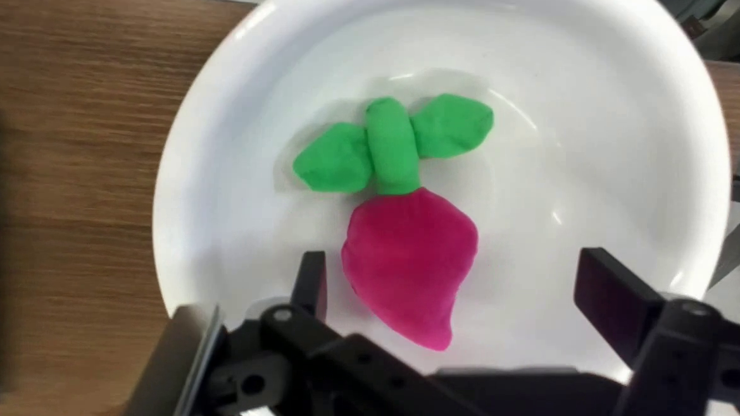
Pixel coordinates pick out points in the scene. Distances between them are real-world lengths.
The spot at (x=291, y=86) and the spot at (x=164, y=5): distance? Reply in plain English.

Roughly 7.0 centimeters.

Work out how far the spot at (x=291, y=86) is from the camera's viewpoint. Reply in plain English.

19.7 centimeters, roughly.

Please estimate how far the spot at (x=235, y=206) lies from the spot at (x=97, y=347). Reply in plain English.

approx 12.7 centimeters

